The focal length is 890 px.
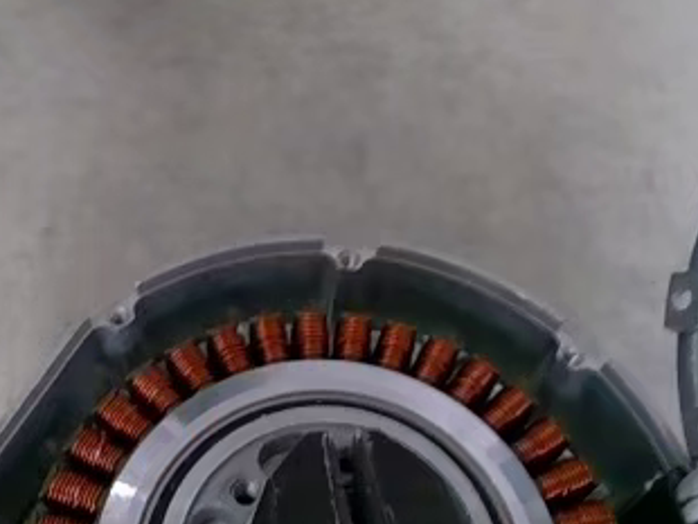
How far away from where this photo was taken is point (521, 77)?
0.192 m

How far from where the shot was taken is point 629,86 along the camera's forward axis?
19.4 centimetres

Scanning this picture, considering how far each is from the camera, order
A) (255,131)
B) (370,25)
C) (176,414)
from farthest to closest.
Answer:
(370,25) > (255,131) > (176,414)

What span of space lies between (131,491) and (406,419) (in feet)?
0.120

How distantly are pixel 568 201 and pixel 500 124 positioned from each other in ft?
0.071

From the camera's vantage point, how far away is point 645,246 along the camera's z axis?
0.169m

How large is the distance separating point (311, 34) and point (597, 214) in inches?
2.78

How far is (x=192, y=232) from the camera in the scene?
16.0 centimetres

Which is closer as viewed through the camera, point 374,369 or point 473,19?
point 374,369

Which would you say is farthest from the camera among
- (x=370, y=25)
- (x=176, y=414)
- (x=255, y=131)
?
(x=370, y=25)

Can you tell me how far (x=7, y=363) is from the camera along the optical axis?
0.141m

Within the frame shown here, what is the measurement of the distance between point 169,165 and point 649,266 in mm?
90

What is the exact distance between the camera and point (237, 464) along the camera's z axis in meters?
0.110

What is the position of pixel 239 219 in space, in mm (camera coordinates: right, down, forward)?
(-20, -8, 163)

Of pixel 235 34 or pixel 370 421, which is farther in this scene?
pixel 235 34

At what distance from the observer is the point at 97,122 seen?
0.173 meters

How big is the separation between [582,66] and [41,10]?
0.381ft

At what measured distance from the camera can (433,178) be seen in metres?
0.173

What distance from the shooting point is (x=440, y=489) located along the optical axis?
0.271 feet

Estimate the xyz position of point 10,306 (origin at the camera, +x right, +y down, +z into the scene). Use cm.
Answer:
(-5.8, 0.8, 14.7)

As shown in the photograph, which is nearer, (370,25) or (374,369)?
(374,369)

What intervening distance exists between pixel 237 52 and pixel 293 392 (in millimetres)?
96

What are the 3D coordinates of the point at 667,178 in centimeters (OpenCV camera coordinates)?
(6.1, -1.6, 17.9)
